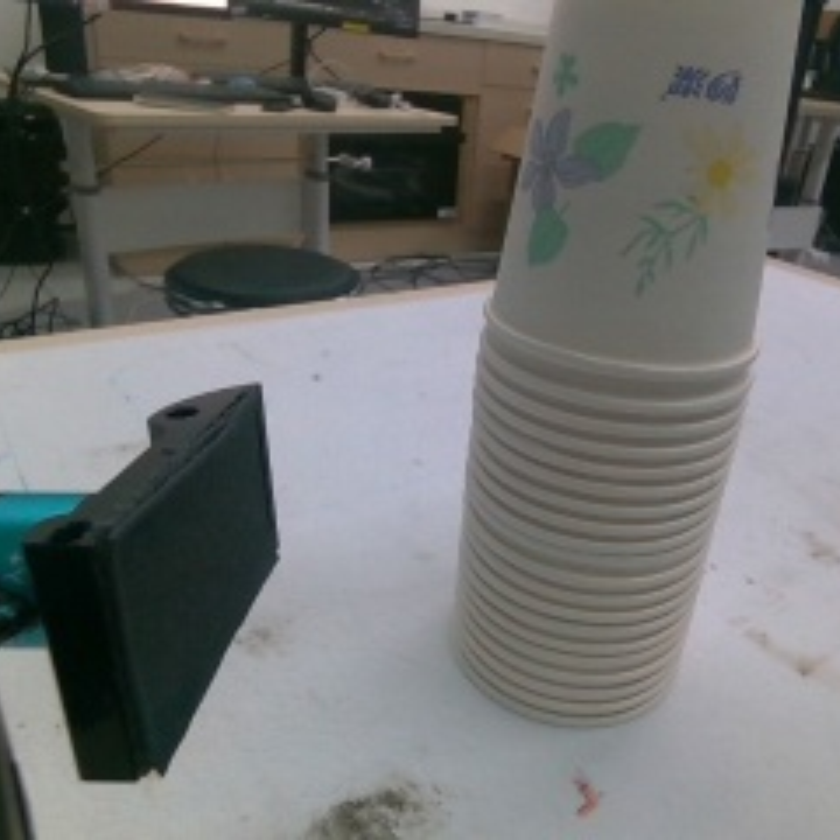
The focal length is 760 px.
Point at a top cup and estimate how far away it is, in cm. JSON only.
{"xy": [638, 232], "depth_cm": 16.0}
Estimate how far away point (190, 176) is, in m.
1.848
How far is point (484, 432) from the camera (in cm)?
19.8
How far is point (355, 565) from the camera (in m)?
0.271
